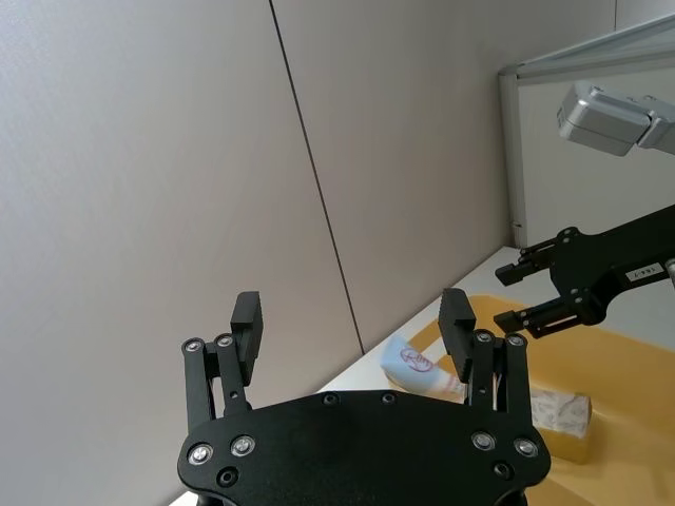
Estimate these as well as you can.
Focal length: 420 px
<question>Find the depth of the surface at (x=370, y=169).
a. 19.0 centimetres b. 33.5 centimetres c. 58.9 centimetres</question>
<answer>c</answer>
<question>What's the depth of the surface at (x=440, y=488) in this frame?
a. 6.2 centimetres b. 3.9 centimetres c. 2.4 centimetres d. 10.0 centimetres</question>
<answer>d</answer>
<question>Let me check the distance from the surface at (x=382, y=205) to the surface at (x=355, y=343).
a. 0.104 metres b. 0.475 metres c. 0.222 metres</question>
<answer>c</answer>
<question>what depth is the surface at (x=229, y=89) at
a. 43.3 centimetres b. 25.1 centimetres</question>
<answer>a</answer>
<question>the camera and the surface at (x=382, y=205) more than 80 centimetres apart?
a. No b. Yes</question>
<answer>a</answer>
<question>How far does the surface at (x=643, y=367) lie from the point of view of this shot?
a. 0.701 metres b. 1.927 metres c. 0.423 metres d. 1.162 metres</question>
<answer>c</answer>
